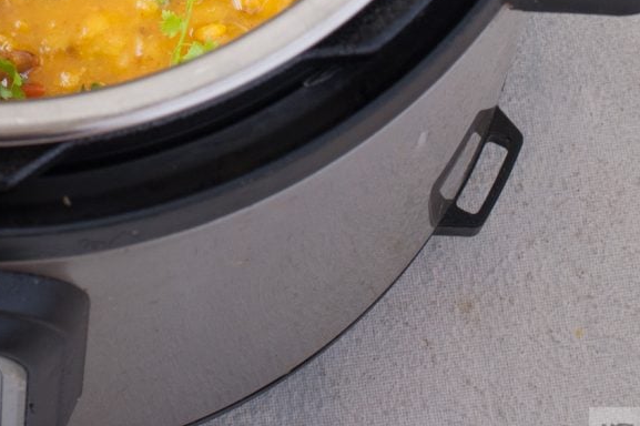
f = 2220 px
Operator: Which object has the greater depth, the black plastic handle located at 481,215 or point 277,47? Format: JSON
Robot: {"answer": "black plastic handle located at 481,215"}
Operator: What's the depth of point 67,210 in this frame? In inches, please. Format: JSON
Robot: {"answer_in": 16.3}
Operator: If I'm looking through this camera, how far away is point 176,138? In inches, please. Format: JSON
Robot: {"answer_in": 16.5}
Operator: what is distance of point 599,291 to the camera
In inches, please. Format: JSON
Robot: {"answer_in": 22.8}
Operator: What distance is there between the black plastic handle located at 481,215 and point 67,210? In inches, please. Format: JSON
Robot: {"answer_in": 7.2}
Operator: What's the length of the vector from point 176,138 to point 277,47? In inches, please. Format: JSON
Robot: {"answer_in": 1.4}
